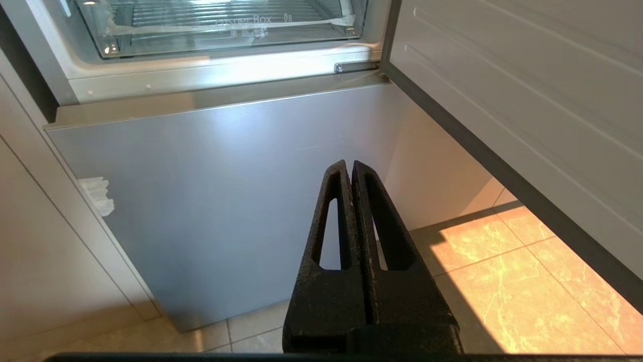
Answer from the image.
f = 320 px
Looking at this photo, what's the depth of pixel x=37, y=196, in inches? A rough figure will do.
Around 25 inches.
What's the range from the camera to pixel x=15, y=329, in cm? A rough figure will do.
87 centimetres from the camera.
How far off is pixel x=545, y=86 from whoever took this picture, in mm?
Roughly 338 millimetres from the viewpoint.
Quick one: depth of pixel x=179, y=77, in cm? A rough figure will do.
55 centimetres or so.
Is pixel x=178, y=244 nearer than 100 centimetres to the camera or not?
yes
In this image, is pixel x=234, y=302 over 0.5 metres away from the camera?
yes
